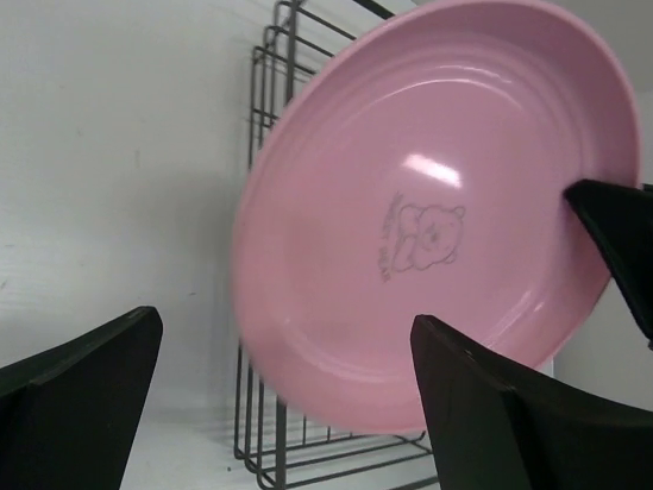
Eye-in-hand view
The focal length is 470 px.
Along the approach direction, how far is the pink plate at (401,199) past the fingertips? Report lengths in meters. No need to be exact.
0.07

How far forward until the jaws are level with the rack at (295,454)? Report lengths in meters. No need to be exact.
0.06

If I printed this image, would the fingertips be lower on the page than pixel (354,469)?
no

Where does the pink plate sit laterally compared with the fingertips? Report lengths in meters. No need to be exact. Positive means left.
-0.05

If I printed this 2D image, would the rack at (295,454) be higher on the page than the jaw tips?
no

